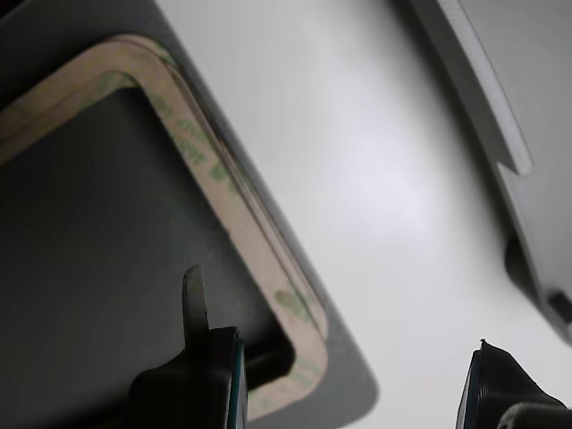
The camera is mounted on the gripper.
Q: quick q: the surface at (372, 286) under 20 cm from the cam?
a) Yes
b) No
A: b
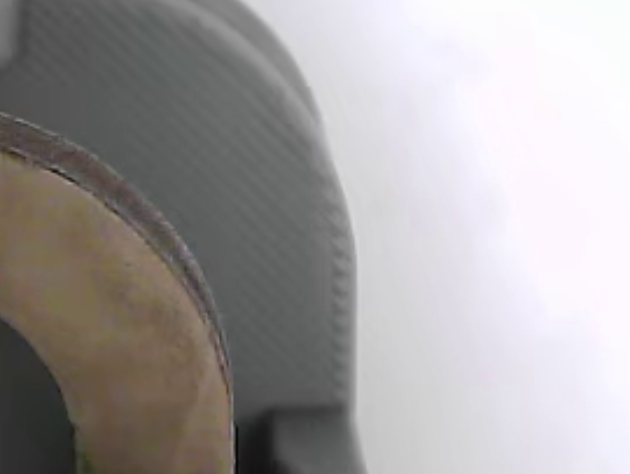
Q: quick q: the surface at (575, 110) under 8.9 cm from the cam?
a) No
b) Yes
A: a
